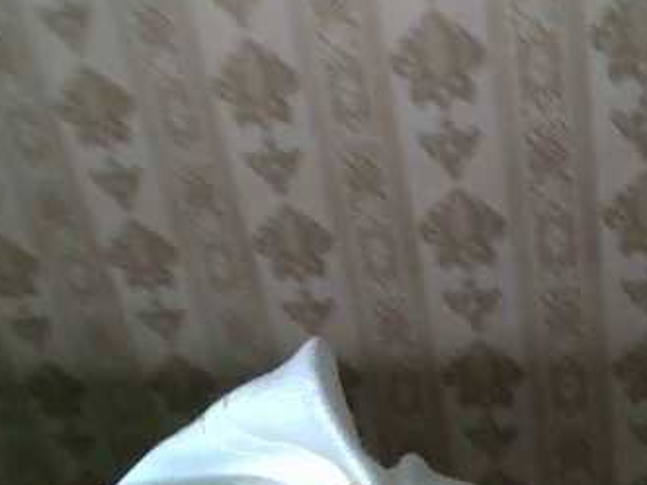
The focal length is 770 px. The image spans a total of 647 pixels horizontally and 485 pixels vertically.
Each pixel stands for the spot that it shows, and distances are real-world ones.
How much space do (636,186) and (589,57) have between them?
10.2cm

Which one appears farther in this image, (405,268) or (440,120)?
(405,268)

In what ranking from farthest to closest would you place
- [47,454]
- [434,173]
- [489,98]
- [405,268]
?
[47,454]
[405,268]
[434,173]
[489,98]

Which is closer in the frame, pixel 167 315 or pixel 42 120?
pixel 42 120

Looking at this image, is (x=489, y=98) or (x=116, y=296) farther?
(x=116, y=296)

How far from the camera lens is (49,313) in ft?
2.419

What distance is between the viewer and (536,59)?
52.6 cm

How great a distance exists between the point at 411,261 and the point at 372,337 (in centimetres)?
8.2

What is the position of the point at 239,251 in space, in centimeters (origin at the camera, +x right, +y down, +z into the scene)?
(-7.0, 0.7, 65.5)

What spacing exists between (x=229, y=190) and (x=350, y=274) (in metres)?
0.121

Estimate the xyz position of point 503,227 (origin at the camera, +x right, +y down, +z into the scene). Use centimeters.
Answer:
(14.0, -1.1, 58.4)

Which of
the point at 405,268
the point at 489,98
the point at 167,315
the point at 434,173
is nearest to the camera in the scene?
the point at 489,98

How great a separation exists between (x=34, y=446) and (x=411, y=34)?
583 mm

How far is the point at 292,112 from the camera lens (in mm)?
590

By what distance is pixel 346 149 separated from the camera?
0.591 metres

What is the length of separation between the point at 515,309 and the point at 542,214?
8.6 centimetres

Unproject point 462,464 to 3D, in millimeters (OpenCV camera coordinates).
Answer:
(126, 201, 687)

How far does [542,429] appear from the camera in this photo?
2.132ft

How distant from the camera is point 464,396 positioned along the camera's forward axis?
2.154 feet

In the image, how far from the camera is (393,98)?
565 millimetres

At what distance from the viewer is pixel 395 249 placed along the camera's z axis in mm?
616

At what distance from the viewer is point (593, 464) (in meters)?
0.652

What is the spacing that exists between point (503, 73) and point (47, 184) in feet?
1.308
